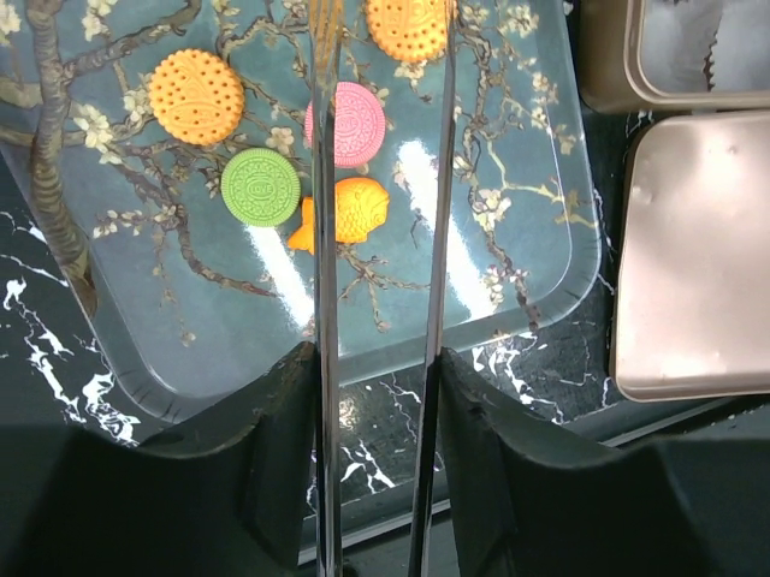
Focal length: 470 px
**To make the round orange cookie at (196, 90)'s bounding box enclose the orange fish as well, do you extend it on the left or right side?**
right

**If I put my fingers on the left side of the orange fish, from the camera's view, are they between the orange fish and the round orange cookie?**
yes

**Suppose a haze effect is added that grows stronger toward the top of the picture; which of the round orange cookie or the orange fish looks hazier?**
the round orange cookie

